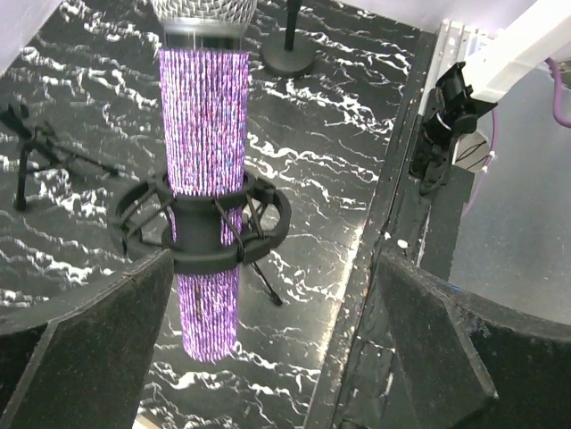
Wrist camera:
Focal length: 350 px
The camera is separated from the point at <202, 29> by 14.9 centimetres.
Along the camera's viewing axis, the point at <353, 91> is 67.3 centimetres out.
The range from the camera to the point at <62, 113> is 61.2 centimetres.
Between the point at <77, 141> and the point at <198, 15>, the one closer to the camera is the point at <198, 15>.
